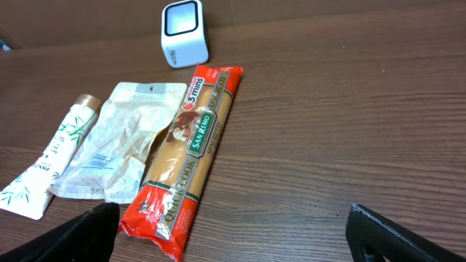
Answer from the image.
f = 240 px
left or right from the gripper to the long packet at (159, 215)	Left.
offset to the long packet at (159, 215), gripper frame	8.2 cm to the left / 12.5 cm down / 12.8 cm forward.
